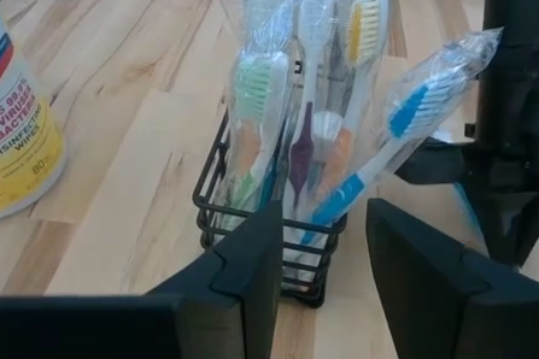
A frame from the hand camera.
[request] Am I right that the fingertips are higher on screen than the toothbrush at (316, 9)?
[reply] No
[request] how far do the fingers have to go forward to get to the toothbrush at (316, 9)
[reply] Approximately 2.6 in
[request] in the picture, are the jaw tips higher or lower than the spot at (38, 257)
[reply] Higher
